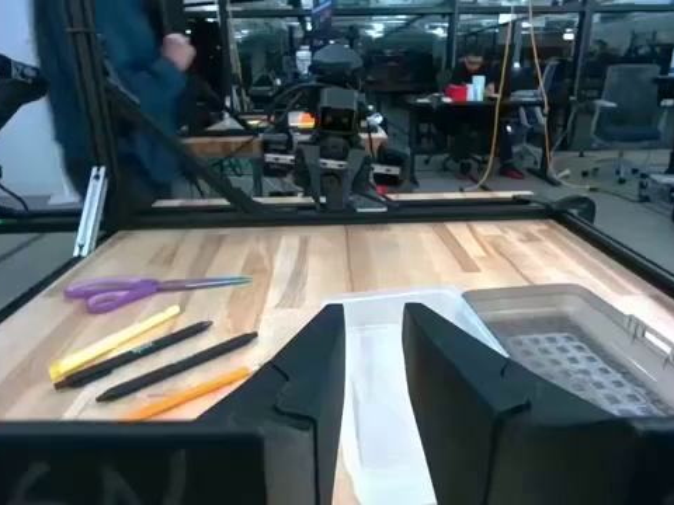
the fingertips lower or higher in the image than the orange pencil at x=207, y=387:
higher
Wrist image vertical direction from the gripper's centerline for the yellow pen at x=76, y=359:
down
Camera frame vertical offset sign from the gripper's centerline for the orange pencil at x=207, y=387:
down
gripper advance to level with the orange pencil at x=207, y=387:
8.4 inches
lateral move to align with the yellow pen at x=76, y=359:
9.7 inches left
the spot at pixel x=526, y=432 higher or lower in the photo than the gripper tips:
lower
